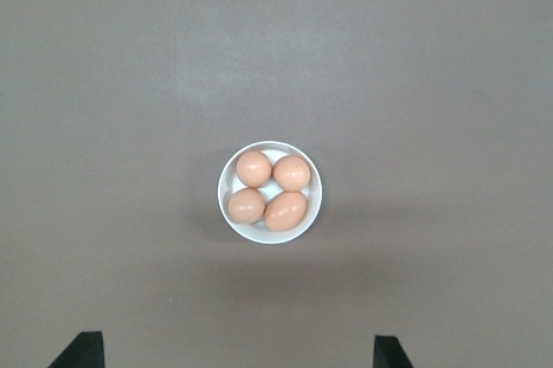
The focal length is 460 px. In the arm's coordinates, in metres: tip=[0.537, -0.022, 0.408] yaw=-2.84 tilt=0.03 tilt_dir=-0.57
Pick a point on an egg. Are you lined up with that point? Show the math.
Egg: at (284, 212)
Going straight down, the gripper lands at: (266, 198)
Offset right in the image ≈ 0.021 m
Offset up in the image ≈ -0.013 m
Image right, in the arm's axes = (cos(yaw), sin(yaw)) = (cos(-2.84), sin(-2.84)) = (-0.955, -0.297)
Image up, in the arm's axes = (-sin(yaw), cos(yaw)) = (0.297, -0.955)
Move = offset right · image right + offset up · image up = 0.021 · (-0.955, -0.297) + (-0.013) · (0.297, -0.955) = (-0.024, 0.006) m
Goal = tip + move = (0.537, -0.022) + (-0.024, 0.006) = (0.513, -0.016) m
Length of the move = √((-0.024)² + 0.006²) = 0.025 m
Lined up (within 0.02 m)? 0.025 ≥ 0.02, so no
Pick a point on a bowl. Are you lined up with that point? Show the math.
Bowl: at (274, 149)
Going straight down, the gripper lands at: (266, 198)
Offset right in the image ≈ 0.010 m
Offset up in the image ≈ 0.057 m
Image right, in the arm's axes = (cos(yaw), sin(yaw)) = (cos(-2.84), sin(-2.84)) = (-0.955, -0.297)
Image up, in the arm's axes = (-sin(yaw), cos(yaw)) = (0.297, -0.955)
Move = offset right · image right + offset up · image up = 0.010 · (-0.955, -0.297) + 0.057 · (0.297, -0.955) = (0.007, -0.057) m
Goal = tip + move = (0.537, -0.022) + (0.007, -0.057) = (0.544, -0.079) m
Length of the move = √(0.007² + (-0.057)²) = 0.057 m
Lined up (within 0.02 m)? 0.057 ≥ 0.02, so no
